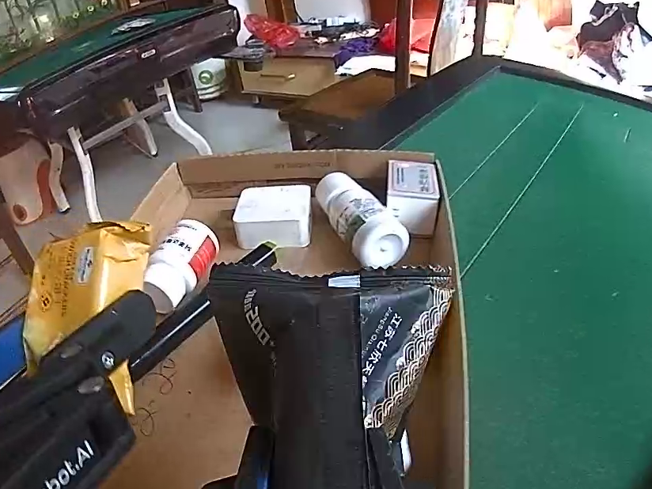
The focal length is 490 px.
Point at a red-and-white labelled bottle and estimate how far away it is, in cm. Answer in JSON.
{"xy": [184, 260], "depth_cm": 28.3}
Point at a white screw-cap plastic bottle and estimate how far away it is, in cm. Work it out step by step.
Position in the image: (365, 221)
Opposite edges: (339, 236), (382, 204)
Span in pixels = sqrt((382 - 339)**2 + (236 - 204)**2) = 54 px
Physical span ~ 3.3 cm
Distance from the camera = focal length * physical span / span in pixels = 490 * 3.3 / 54 = 29.9 cm
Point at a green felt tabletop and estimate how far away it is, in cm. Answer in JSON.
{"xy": [598, 213], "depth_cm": 33.1}
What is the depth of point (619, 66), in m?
1.339
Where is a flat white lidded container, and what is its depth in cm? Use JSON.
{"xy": [274, 217], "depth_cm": 31.3}
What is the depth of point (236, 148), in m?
2.222
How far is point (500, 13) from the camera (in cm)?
174.5
